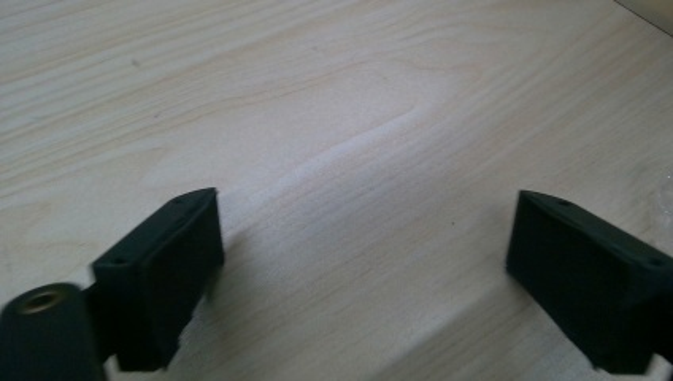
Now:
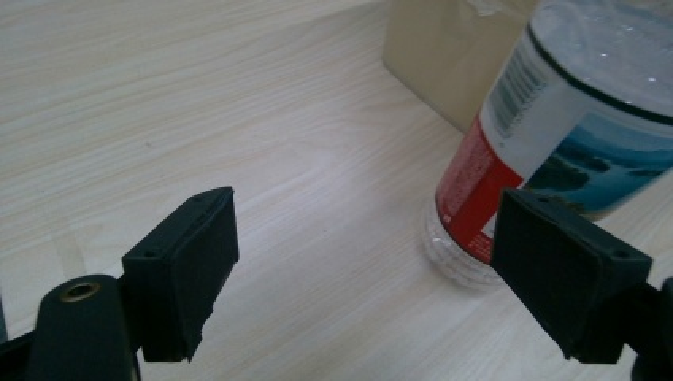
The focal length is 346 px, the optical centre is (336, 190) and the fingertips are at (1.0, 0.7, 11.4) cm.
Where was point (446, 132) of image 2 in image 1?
[654, 43]
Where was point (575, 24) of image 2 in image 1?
out of view
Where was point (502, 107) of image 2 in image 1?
out of view
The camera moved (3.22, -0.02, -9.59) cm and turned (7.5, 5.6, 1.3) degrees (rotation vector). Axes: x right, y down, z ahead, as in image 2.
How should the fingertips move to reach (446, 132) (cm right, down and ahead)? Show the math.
Same point in image 1: (654, 43)
Lens distortion: small
With the camera's turn undone = (654, 43) rotated by (-7.5, -5.6, -1.3) degrees = (582, 97)
Parallax in x = 582 - 446 = 136 px
Pixels from centre = 582 - 336 = 246 px
Depth = (focal length * move right - pixels from centre * move ahead) / parallax = (346 * 3.22 - 246 * (-9.59)) / 136 = (1114.12 - (-2359.14)) / 136 = 3473.26 / 136 = 25.5 cm
Right of the camera = (x - centre x) * depth / focal length = (446 - 336) * 25.5 / 346 = 8.1 cm
Down from the camera = (y - centre y) * depth / focal length = (132 - 190) * 25.5 / 346 = -4.3 cm
From the fingertips = (right, down, depth) - fingertips = (8.1, -4.3, 25.5) - (1.0, 0.7, 11.4) = (7.1, -5.0, 14.1) cm
If I closed now, would that point be between the fingertips? no
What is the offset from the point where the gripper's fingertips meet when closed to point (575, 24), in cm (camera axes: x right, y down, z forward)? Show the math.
Same point in image 1: out of view, so can't triangulate
Estimated depth ~ 10.2 cm
Right of the camera = (x - centre x) * depth / focal length = (575 - 336) * 10.2 / 346 = 7.0 cm
Down from the camera = (y - centre y) * depth / focal length = (24 - 190) * 10.2 / 346 = -4.9 cm
From the fingertips = (right, down, depth) - fingertips = (7.0, -4.9, 10.2) - (1.0, 0.7, 11.4) = (6.0, -5.6, -1.2) cm
If I closed now, would that point be between the fingertips? no
